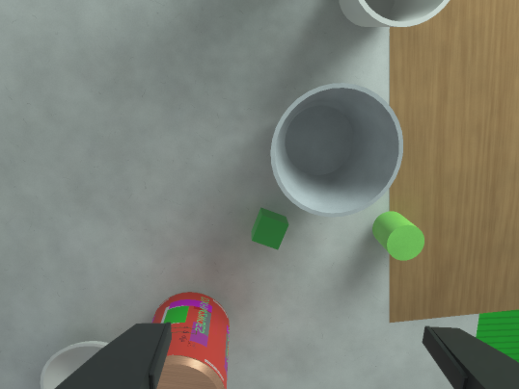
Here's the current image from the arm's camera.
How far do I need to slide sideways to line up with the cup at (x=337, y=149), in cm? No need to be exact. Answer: For the cup at (x=337, y=149): 6 cm right.
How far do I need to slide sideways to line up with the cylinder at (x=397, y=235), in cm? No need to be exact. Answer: For the cylinder at (x=397, y=235): 11 cm right.
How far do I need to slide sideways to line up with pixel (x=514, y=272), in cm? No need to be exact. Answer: For pixel (x=514, y=272): 24 cm right.
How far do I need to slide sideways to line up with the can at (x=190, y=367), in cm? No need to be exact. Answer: For the can at (x=190, y=367): 6 cm left.
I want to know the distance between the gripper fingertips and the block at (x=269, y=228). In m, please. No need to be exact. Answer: Distance is 0.25 m.
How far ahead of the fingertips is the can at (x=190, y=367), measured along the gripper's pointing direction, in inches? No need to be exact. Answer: The can at (x=190, y=367) is 6 in ahead.
